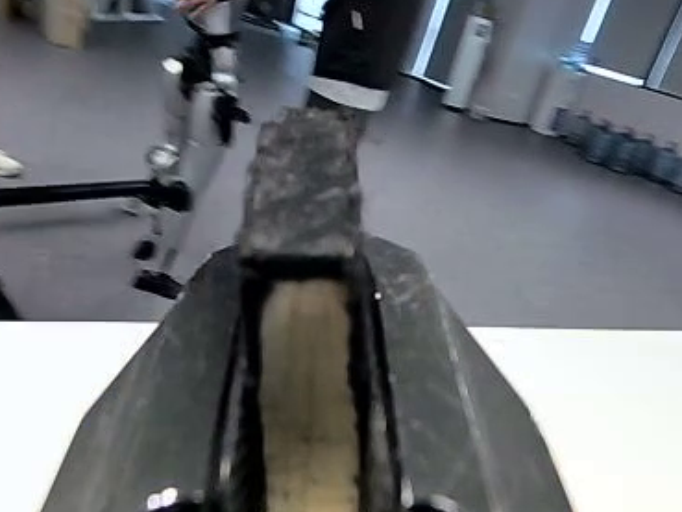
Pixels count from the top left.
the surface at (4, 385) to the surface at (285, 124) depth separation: 280 millimeters
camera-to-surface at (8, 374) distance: 371 millimeters
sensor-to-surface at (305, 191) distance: 70 millimeters
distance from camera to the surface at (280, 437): 71 millimeters
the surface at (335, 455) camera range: 73 millimeters
